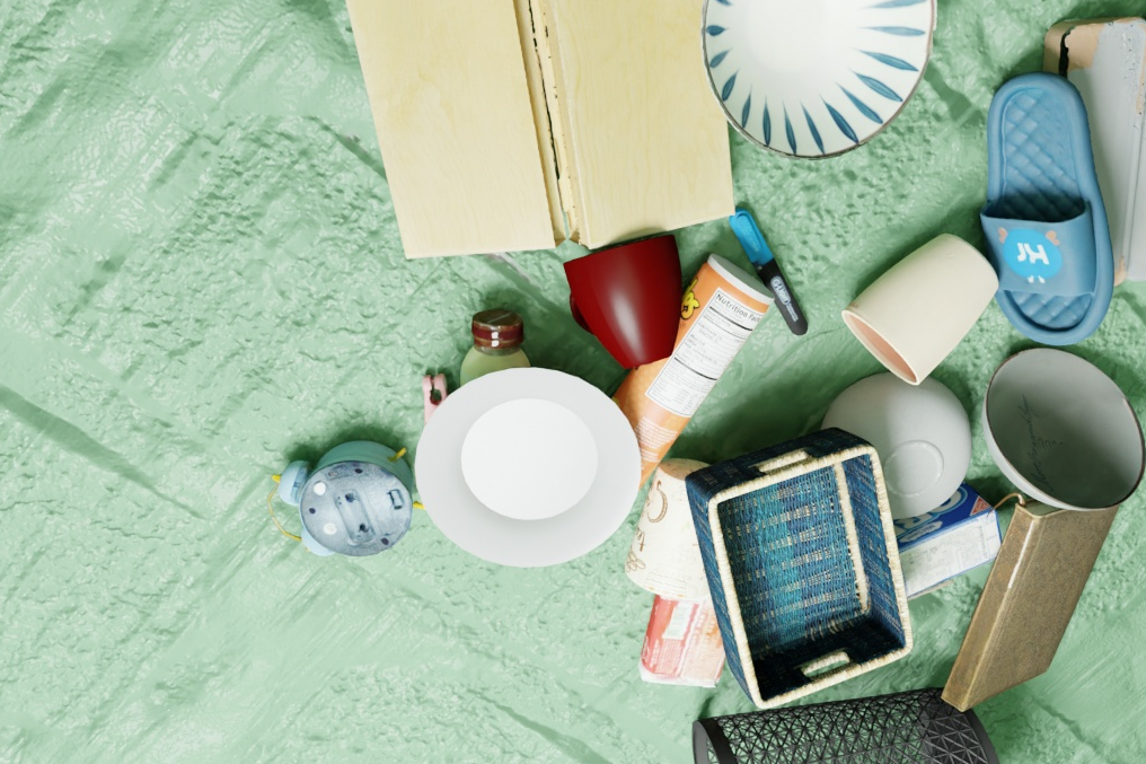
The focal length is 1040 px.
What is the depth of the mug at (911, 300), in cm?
84.2
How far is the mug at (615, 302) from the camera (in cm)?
79.3
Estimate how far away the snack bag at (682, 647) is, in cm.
95.2
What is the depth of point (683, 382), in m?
0.807
